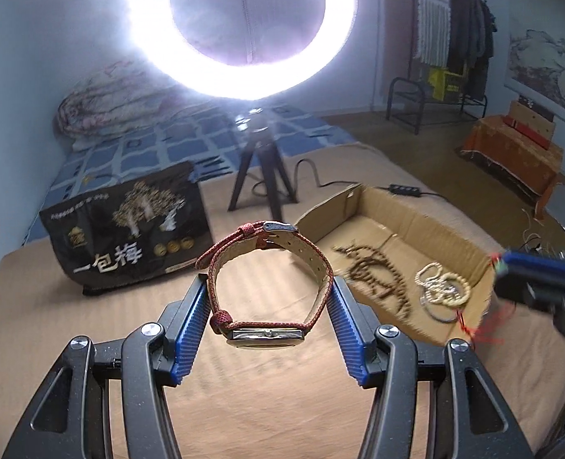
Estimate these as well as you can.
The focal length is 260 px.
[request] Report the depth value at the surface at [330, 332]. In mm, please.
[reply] 280
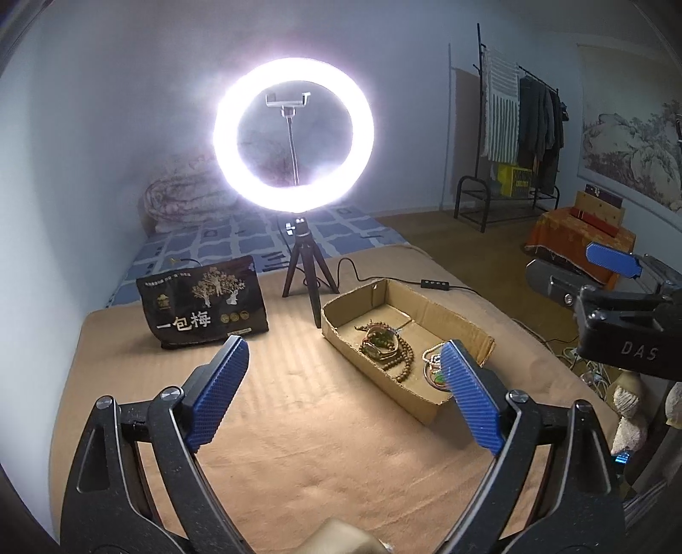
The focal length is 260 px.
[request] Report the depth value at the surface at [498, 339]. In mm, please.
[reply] 435
